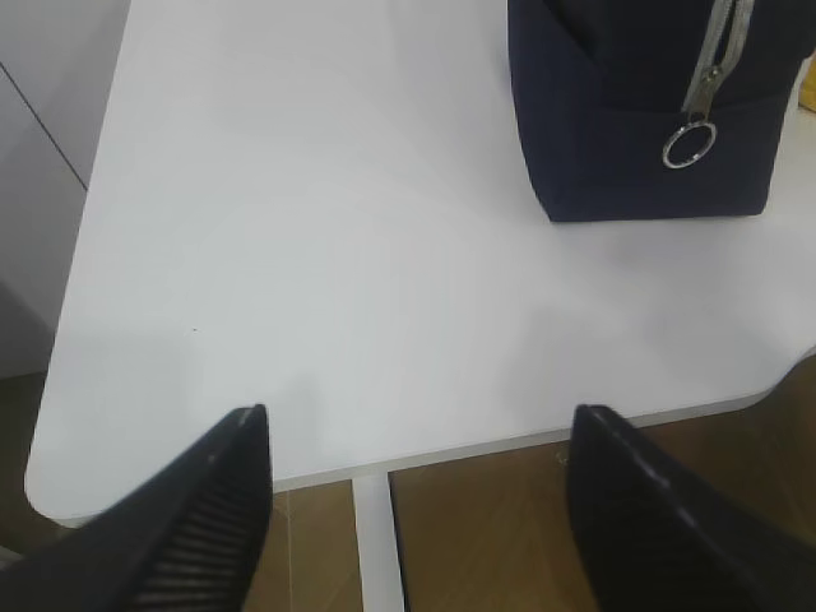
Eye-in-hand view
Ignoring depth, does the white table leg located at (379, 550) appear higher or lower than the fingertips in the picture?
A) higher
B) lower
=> B)
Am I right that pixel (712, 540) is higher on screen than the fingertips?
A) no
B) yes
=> A)
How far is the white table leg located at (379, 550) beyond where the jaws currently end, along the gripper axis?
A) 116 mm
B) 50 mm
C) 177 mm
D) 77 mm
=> C)
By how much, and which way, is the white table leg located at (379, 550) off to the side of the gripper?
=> 20 mm to the left.
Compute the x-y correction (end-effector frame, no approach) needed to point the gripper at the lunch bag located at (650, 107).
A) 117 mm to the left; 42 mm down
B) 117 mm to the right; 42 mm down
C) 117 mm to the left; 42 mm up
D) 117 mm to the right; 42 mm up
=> D)
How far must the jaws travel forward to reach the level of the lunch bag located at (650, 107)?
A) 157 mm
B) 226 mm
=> B)
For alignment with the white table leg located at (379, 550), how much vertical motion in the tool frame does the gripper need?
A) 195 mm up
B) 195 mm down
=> B)
